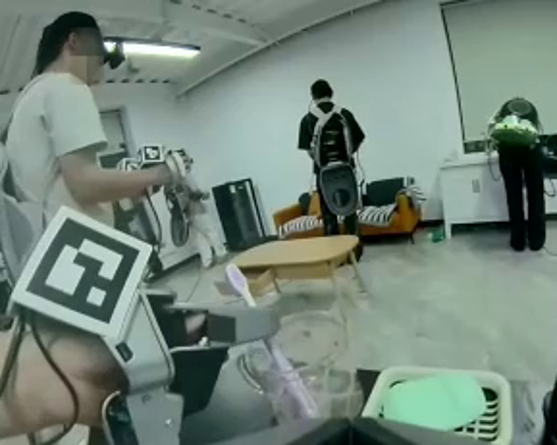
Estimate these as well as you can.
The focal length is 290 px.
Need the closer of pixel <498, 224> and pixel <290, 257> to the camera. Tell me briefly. It's pixel <290, 257>.
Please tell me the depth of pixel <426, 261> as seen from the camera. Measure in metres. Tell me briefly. Pixel <426, 261> sits about 2.31 m away.
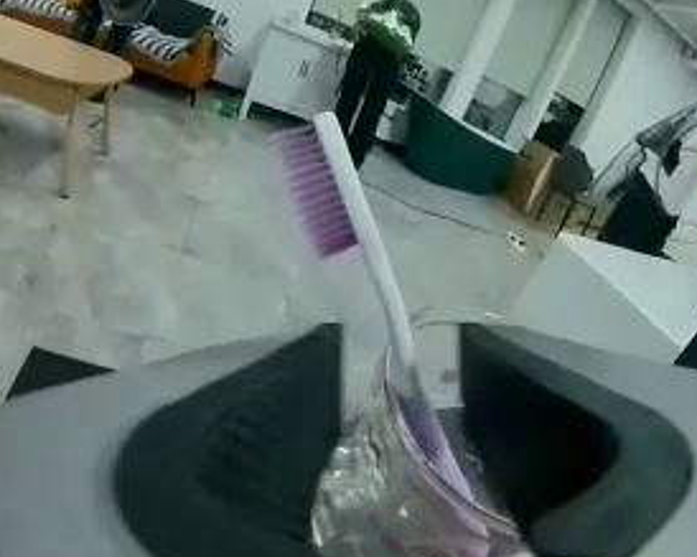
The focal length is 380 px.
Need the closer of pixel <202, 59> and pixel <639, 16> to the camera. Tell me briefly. It's pixel <202, 59>.
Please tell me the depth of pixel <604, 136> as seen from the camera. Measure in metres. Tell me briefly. Pixel <604, 136> sits about 3.92 m away.
